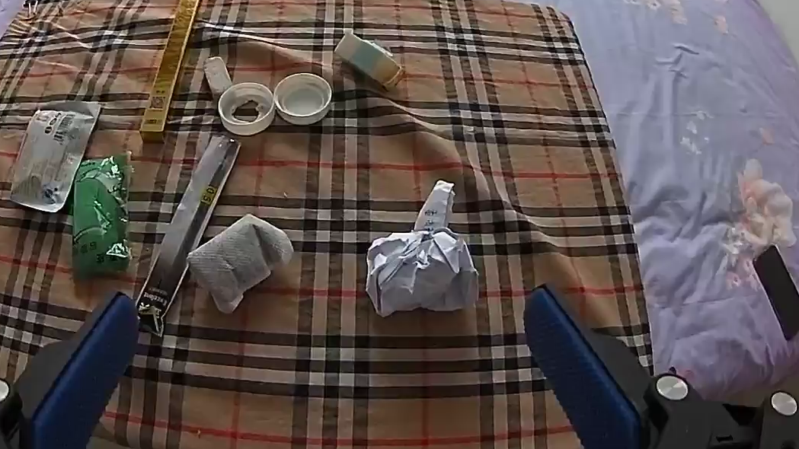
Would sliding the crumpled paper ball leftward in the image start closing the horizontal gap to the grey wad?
yes
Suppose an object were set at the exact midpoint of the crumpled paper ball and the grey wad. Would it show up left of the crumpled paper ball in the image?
yes
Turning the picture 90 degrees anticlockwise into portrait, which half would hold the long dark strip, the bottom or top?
bottom
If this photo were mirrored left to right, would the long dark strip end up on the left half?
no
